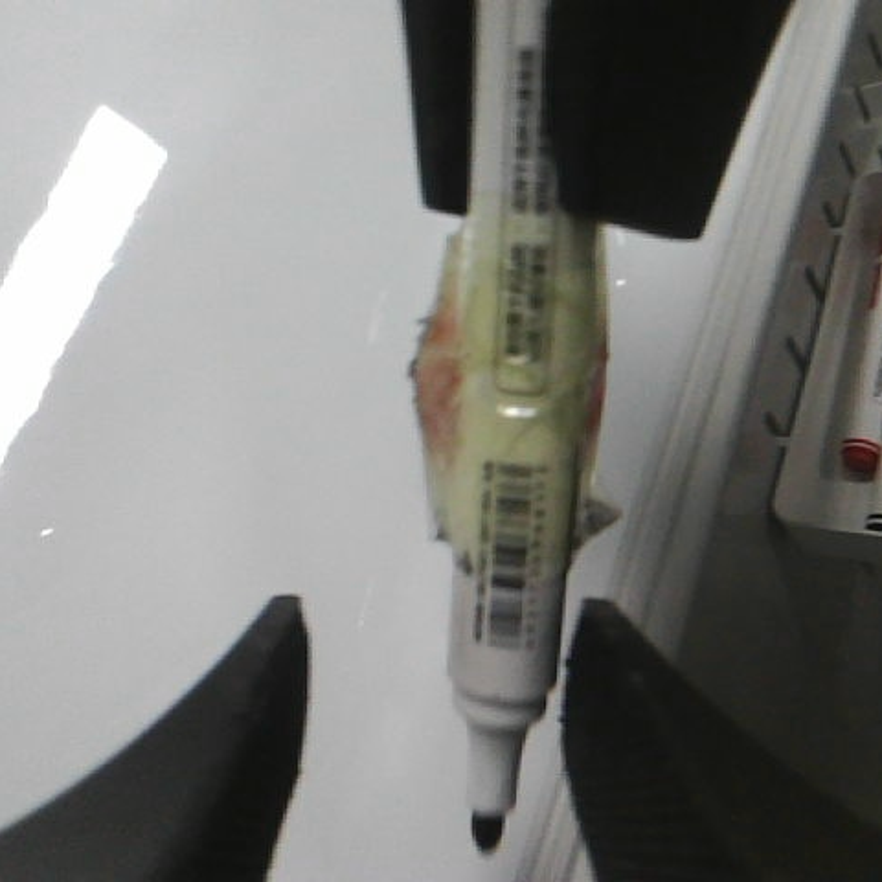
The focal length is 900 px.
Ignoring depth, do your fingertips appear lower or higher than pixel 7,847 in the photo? The fingertips are higher in the photo.
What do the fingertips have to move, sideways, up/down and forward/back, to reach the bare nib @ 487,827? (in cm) It's 0.7 cm right, 2.8 cm down and 0.1 cm forward.
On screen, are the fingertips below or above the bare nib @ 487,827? The fingertips appear above the bare nib @ 487,827 in the camera image.
